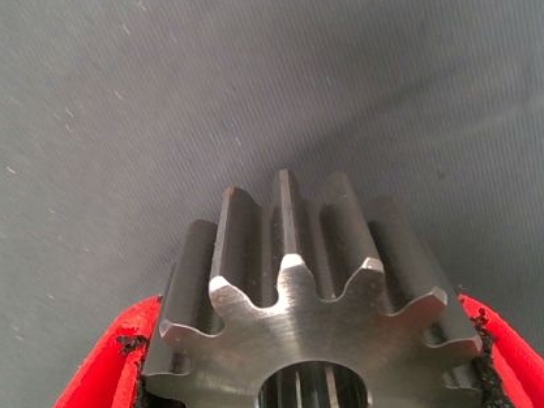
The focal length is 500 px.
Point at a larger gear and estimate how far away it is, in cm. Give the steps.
Location: (315, 344)
Opposite edges: (158, 332), (475, 332)
Apparent size = 475 − 158 = 317 px
Real size ≈ 4.5 cm
Distance = focal length × real size / apparent size = 500 × 4.5 / 317 = 7.1 cm
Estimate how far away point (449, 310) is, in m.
0.075
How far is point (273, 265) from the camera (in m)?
0.073
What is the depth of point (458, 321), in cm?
7.3
